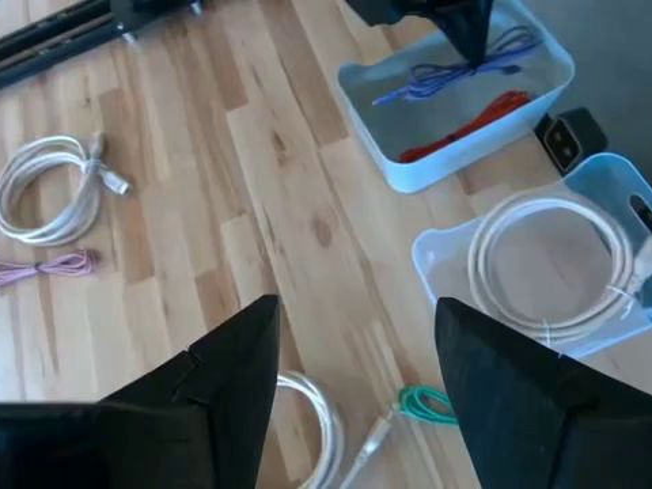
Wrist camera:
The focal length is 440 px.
Identify the one closer to the camera: the point at <473, 348> or the point at <30, 371>. Use a full sentence.
In the depth comparison of the point at <473, 348> and the point at <30, 371>, the closer one is the point at <473, 348>.
Is the point at <476, 27> farther from the camera than the point at <262, 201>? Answer yes or no.
no
Tell me the distance from the viewpoint to the point at <524, 75>. (Unit: mm) Use a full sentence.
The point at <524, 75> has a depth from the camera of 473 millimeters.
